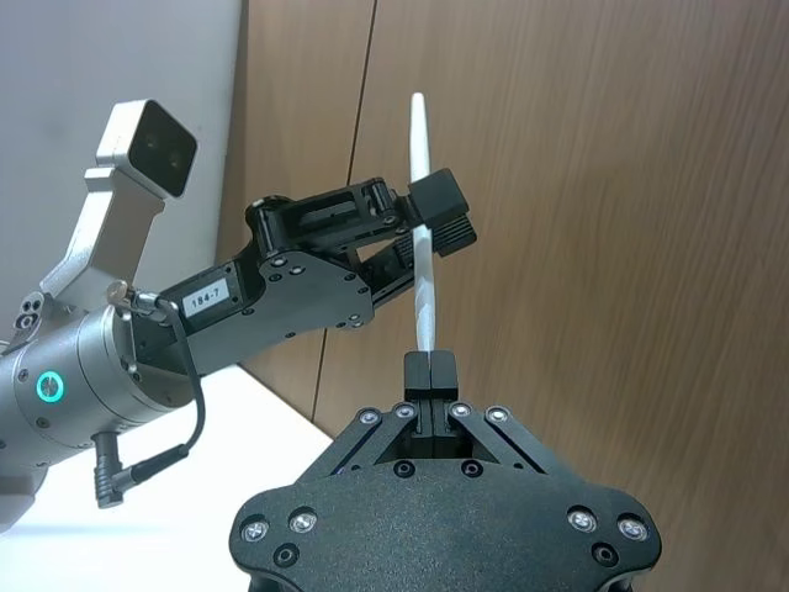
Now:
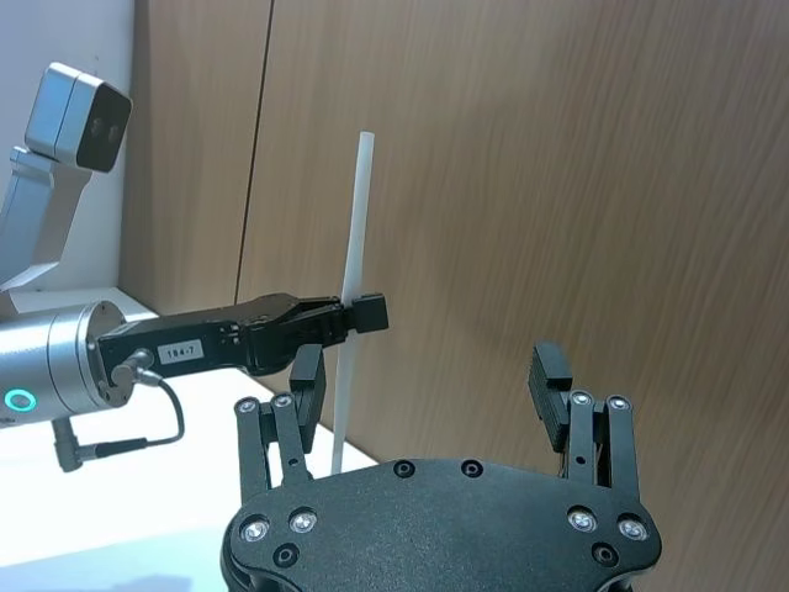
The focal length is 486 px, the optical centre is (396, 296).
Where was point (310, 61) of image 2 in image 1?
[402, 128]
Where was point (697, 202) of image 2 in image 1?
out of view
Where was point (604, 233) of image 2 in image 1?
[743, 314]
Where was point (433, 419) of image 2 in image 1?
hidden
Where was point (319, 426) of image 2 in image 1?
hidden
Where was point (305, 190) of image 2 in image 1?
hidden
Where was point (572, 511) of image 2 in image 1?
on the gripper
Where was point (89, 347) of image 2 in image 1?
moved
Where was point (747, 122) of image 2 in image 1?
out of view
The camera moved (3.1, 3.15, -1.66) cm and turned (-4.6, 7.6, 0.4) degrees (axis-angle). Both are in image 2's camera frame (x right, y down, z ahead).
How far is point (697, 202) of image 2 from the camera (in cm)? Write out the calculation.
Same point in image 1: out of view, so can't triangulate
Depth ≈ 33.2 cm
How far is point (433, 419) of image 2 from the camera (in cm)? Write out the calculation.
Same point in image 1: hidden, so can't triangulate
Depth ≈ 47.9 cm
